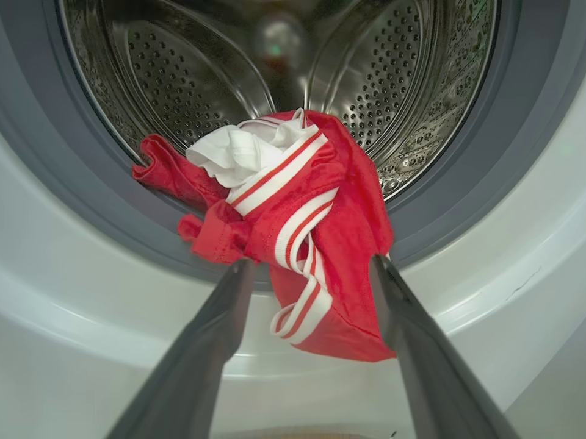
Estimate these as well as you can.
the spot at pixel (276, 160) further than 140mm from cam
Return JSON.
Answer: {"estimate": true}
Camera-to-spot at pixel (65, 161) range, in mm? Return JSON.
Answer: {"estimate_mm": 161}
how far away is the spot at pixel (568, 235) from the camera in this shot
In mm, please. Return JSON.
Answer: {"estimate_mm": 197}
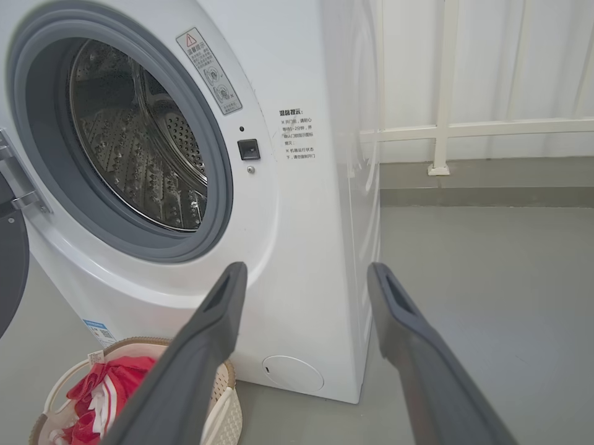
the spot at pixel (489, 206) further than 2000mm from cam
Return JSON.
Answer: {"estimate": false}
Camera-to-spot at pixel (435, 148) range, in mm? Return JSON.
Answer: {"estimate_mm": 941}
how far away is the spot at pixel (413, 118) from the camera in this shot
In mm, please. Return JSON.
Answer: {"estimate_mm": 932}
